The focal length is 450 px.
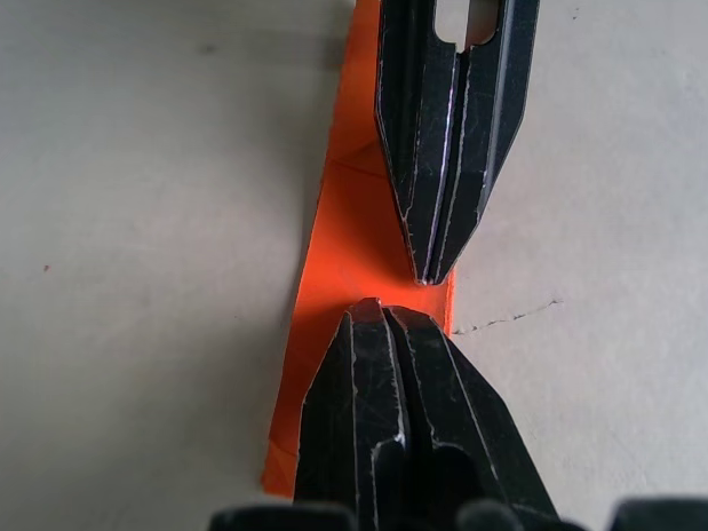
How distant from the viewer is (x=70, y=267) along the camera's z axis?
0.106 meters

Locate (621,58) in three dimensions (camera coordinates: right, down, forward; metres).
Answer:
(0.090, -0.069, 0.148)

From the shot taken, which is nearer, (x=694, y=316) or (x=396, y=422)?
(x=396, y=422)

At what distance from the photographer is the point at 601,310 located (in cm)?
11.4

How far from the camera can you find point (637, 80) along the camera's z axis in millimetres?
145

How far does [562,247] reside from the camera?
0.119 m

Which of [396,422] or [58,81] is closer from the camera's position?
[396,422]

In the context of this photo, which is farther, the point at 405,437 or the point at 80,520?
the point at 80,520

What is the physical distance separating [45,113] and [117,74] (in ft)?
0.072

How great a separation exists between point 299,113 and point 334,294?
0.179ft

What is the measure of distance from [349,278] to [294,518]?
0.070m

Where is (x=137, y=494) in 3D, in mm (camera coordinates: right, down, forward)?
(-44, 47, 91)

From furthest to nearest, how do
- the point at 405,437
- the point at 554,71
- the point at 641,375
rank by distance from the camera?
1. the point at 554,71
2. the point at 641,375
3. the point at 405,437

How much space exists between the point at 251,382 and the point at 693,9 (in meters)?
0.199

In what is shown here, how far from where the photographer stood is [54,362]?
0.098 metres

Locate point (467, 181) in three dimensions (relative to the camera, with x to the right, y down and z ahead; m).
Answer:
(0.024, -0.018, 0.094)

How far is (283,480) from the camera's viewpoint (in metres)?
0.093

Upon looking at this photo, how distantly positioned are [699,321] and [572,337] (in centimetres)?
3.7

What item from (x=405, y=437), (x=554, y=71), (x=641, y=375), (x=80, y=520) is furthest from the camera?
(x=554, y=71)

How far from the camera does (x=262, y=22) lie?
0.453 ft

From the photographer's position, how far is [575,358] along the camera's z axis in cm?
10.9

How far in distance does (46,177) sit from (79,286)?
0.032 metres

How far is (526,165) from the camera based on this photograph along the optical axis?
0.128 metres
